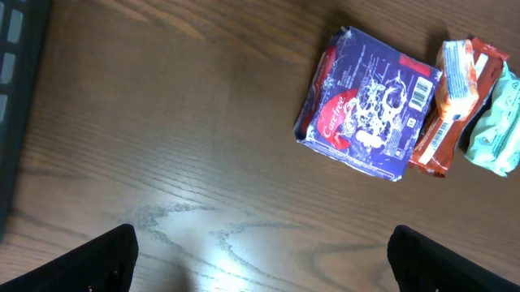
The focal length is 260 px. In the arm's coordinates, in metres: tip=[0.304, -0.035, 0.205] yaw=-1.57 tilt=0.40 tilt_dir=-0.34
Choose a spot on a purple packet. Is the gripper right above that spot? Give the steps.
Purple packet: pixel (360, 121)
Where the gripper would land: (235, 160)
Error right in the image ≈ 0.119 m
Error up in the image ≈ 0.047 m
Image right, in the arm's axes = (cos(yaw), sin(yaw)) = (cos(-1.57), sin(-1.57)) = (0.001, -1.000)
Image up, in the arm's axes = (-sin(yaw), cos(yaw)) = (1.000, 0.001)
Move = error right × image right + error up × image up = 0.119 × (0.001, -1.000) + 0.047 × (1.000, 0.001) = (0.047, -0.119) m
New position = tip + move = (0.304, -0.035) + (0.047, -0.119) = (0.351, -0.154) m
Distance to move = √(0.047² + (-0.119)²) = 0.128 m
Lined up (within 0.02 m)? 0.128 ≥ 0.02, so no
